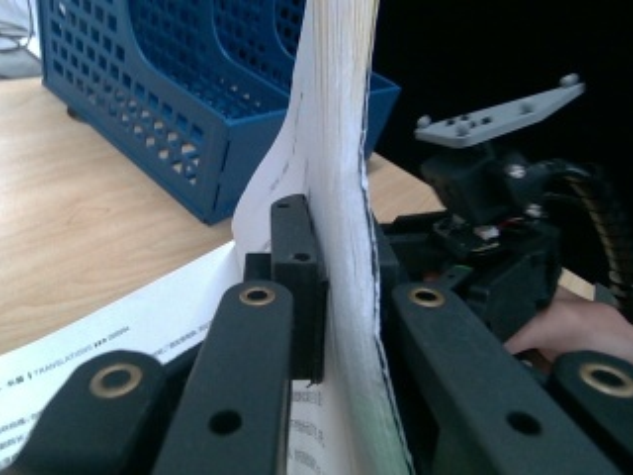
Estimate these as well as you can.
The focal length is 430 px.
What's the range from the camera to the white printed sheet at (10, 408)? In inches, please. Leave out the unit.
7.5
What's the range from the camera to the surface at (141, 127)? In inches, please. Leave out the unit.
13.4
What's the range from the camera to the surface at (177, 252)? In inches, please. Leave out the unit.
11.8
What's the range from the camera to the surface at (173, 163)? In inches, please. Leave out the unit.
13.1
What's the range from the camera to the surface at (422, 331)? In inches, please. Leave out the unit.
2.7
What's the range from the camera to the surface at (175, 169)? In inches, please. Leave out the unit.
13.1
